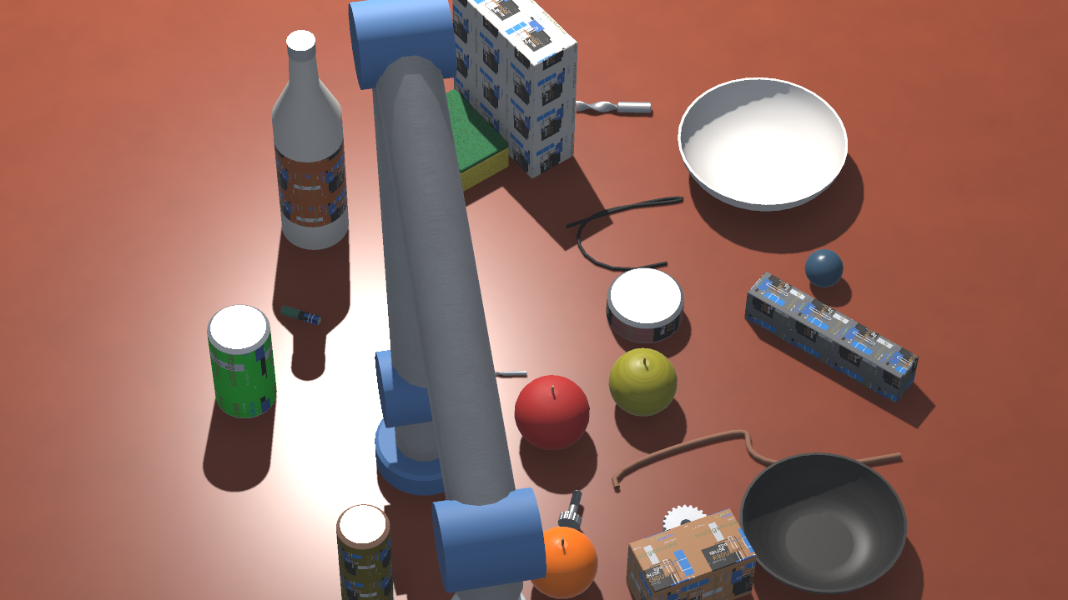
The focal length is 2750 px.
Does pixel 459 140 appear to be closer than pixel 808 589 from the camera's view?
No

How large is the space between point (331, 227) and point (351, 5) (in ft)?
2.051

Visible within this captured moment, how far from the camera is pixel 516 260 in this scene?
309.3 centimetres

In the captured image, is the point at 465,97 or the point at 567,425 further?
the point at 465,97

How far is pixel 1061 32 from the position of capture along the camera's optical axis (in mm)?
3323

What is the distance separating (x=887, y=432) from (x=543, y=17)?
0.599m

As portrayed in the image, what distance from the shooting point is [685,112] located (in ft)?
10.383

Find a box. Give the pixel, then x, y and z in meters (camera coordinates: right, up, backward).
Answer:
[831,337], at (0.321, -0.040, -2.972)

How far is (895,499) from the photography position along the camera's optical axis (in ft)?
9.345

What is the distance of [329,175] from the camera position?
3.009m

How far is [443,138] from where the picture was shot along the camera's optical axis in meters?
2.461

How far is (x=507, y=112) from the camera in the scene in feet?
10.285

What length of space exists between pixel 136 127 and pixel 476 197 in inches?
16.18

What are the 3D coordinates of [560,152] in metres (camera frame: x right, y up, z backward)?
(0.030, 0.170, -3.168)

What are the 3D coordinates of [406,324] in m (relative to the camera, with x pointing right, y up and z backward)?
(-0.126, -0.024, -2.721)

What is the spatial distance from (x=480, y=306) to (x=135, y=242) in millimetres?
783

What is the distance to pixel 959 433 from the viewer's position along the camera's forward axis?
2.952 meters
